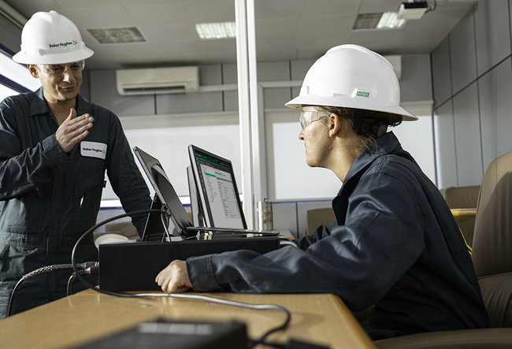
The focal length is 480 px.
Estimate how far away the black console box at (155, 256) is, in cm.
102.2
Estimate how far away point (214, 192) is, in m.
1.617
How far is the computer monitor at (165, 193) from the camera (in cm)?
128.4
